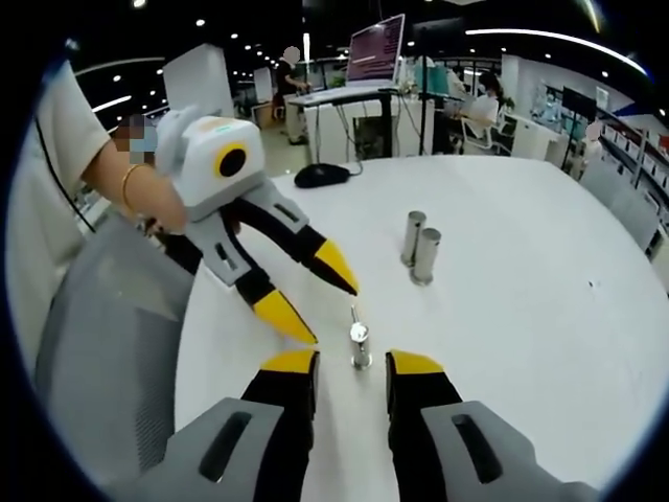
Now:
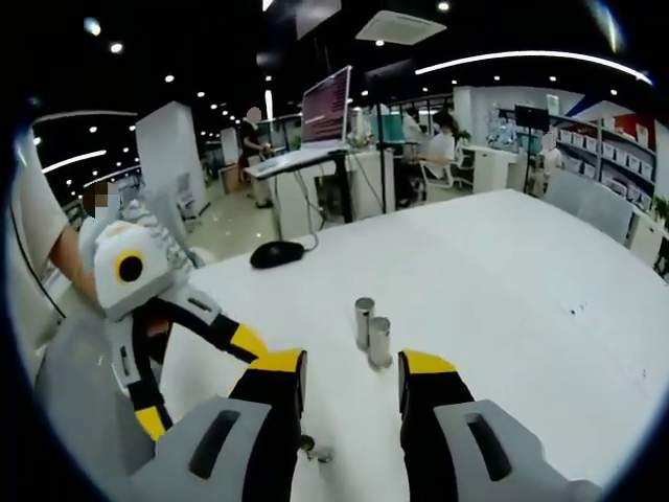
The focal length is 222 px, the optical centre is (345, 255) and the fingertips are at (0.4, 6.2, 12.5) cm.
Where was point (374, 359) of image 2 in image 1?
[417, 274]
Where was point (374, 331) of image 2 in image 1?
[424, 241]
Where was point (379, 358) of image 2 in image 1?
[422, 273]
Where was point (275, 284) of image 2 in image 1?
[320, 203]
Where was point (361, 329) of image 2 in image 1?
[409, 242]
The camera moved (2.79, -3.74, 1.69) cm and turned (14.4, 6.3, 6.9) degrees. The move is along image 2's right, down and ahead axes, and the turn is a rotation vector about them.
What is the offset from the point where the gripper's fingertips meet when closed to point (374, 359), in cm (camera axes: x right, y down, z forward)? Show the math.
In image 1: (417, 274)
Lens distortion: too large to triangulate
Estimated depth ≈ 20.2 cm
Right of the camera ≈ 2.9 cm
Down from the camera ≈ 10.3 cm
Offset = (right, down, depth) − fingertips = (2.9, 10.3, 20.2) − (0.4, 6.2, 12.5) = (2.5, 4.1, 7.7) cm
Would the fingertips close on that exact spot? no
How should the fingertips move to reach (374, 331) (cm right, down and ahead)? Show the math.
In image 1: (424, 241)
Lens distortion: too large to triangulate
Estimated depth ≈ 18.2 cm
Right of the camera ≈ 2.5 cm
Down from the camera ≈ 6.5 cm
Offset = (right, down, depth) − fingertips = (2.5, 6.5, 18.2) − (0.4, 6.2, 12.5) = (2.1, 0.3, 5.7) cm
Would the fingertips close on that exact spot? no
